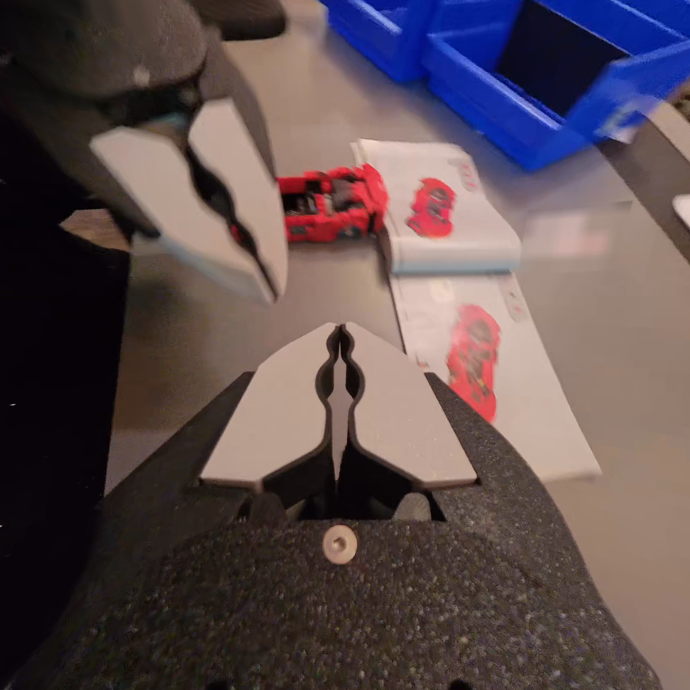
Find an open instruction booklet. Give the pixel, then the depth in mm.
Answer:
[486,336], 254 mm

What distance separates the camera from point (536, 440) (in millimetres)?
222

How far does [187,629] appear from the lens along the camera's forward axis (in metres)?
0.041

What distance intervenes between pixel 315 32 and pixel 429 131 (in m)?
0.258

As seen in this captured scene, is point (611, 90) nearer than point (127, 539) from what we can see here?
No

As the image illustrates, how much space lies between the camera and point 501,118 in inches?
12.74

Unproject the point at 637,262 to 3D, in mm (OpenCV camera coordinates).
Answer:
(313, -89, 310)

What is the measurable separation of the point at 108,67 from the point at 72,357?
18.5 centimetres

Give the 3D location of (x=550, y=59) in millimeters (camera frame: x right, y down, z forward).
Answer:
(265, -370, 375)

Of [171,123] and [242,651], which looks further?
[171,123]

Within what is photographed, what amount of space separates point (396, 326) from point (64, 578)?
26.7 cm

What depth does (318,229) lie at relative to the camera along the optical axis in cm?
26.1

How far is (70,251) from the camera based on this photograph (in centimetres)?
24.3

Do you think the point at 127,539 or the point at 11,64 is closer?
the point at 127,539

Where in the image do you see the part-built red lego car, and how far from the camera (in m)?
(332, 209), 0.279 m

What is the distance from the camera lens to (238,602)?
44 millimetres

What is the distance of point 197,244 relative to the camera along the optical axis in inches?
5.09

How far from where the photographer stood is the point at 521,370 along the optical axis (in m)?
0.245

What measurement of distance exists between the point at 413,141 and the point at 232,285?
33.5cm
